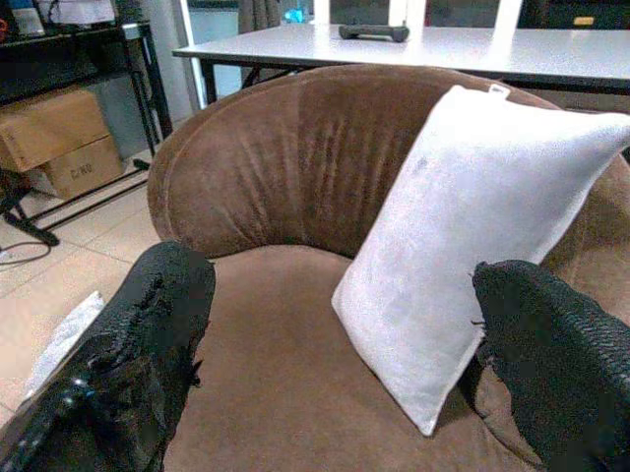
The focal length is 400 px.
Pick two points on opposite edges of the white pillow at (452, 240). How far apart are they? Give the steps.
Actual size ≈ 39.1 cm
Edges: (368, 364), (543, 109)
Apparent size = √((543 - 368)² + (364 - 109)²) = 309 px
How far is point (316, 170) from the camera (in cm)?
82.7
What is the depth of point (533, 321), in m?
0.081
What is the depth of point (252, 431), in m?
0.519
